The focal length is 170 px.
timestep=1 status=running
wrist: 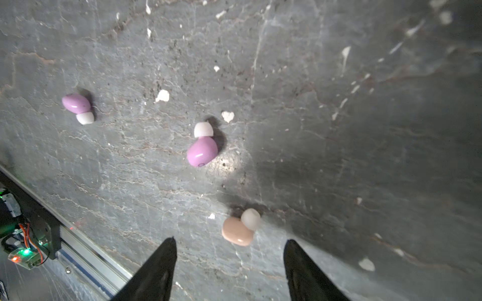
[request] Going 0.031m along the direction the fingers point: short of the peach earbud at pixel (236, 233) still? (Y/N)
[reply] N
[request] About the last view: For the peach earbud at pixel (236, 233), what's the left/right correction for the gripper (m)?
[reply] 0.002m to the right, more or less.
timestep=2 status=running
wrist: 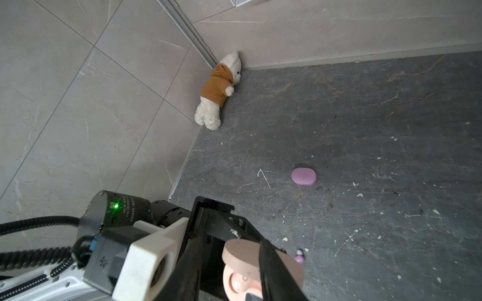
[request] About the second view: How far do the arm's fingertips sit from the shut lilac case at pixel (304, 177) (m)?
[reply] I estimate 0.384m.
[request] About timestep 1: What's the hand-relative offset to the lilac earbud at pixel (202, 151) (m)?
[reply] The lilac earbud at pixel (202, 151) is 0.019m to the left, 0.041m up and 0.030m forward.
